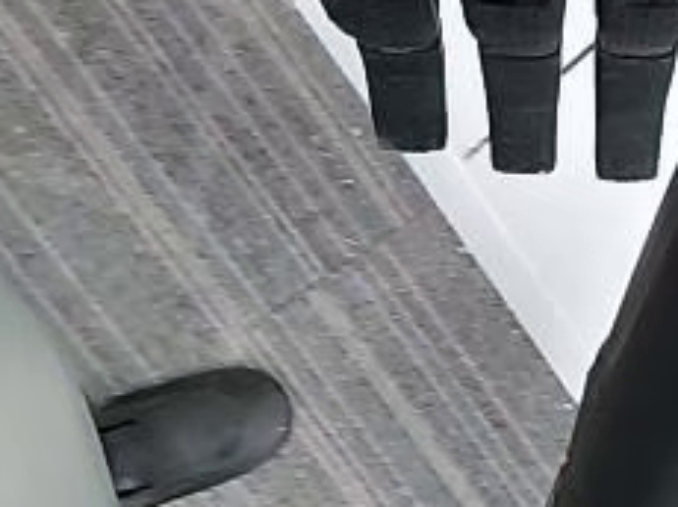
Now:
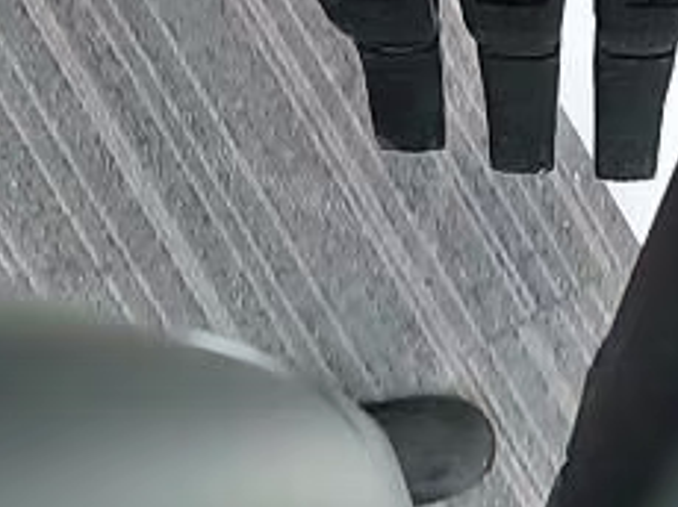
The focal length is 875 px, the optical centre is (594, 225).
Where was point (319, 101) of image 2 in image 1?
[53, 69]
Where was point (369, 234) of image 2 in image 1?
[125, 208]
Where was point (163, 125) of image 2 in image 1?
out of view
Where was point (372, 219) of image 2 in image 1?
[126, 192]
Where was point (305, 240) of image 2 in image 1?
[50, 222]
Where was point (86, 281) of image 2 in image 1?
out of view
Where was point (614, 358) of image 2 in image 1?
on the gripper
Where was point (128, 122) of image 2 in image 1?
out of view
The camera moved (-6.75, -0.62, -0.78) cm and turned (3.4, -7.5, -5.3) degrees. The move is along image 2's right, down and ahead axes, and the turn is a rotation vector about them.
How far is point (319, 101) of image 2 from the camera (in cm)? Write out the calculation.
Same point in image 1: (53, 69)
Lens distortion: small
Without the rotation = (53, 69) rotated by (-3.4, 7.5, 5.3) degrees = (217, 90)
Parallax in x = 217 − 319 = -102 px
Pixels from centre = 217 − 594 = -377 px
Depth = (focal length × move right − pixels from centre × move ahead) ÷ parallax = (875 × (-6.75) − (-377) × (-0.78)) ÷ (-102) = (-5906.25 − 294.06) ÷ (-102) = -6200.31 ÷ (-102) = 60.8 cm
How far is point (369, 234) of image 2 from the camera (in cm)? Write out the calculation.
Same point in image 1: (125, 208)
Lens distortion: small
Without the rotation = (125, 208) rotated by (-3.4, 7.5, 5.3) degrees = (265, 224)
Parallax in x = 265 − 369 = -104 px
Pixels from centre = 265 − 594 = -329 px
Depth = (focal length × move right − pixels from centre × move ahead) ÷ parallax = (875 × (-6.75) − (-329) × (-0.78)) ÷ (-104) = (-5906.25 − 256.62) ÷ (-104) = -6162.87 ÷ (-104) = 59.3 cm
